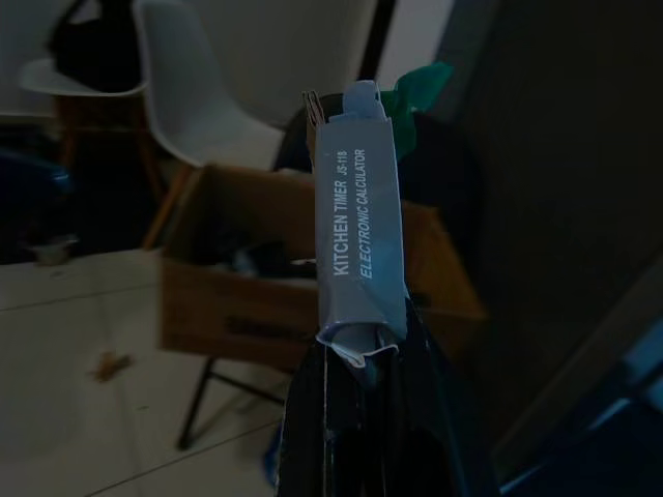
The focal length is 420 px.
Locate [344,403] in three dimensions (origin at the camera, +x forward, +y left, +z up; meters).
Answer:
(0.069, -0.002, -0.027)

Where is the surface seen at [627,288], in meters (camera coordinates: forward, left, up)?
(0.645, -0.452, -0.075)

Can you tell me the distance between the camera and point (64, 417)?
2.838 ft

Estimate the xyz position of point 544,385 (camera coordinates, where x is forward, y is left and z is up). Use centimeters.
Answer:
(78.3, -39.5, -27.3)

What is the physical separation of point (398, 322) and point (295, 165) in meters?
0.790

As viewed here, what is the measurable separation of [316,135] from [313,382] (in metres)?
0.067

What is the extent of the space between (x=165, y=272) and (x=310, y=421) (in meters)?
0.465

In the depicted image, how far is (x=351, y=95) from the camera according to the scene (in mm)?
123

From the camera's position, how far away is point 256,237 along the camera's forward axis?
82.3cm

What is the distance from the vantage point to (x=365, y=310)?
79mm

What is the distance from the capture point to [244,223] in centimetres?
81.1

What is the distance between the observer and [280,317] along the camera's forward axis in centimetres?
53.1

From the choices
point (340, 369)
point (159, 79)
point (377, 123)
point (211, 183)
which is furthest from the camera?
point (159, 79)

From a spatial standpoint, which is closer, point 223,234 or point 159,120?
point 223,234

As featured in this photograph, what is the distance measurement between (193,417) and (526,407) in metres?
0.665

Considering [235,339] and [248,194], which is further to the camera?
[248,194]

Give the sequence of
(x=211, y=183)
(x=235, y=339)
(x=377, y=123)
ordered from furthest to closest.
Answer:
(x=211, y=183), (x=235, y=339), (x=377, y=123)

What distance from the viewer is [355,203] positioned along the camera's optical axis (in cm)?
9.6

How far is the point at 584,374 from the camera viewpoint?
2.360 ft

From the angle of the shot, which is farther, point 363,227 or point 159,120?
point 159,120

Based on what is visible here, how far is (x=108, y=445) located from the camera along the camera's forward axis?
2.756 ft

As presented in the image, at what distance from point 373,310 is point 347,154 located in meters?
0.045

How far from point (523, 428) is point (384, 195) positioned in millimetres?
893
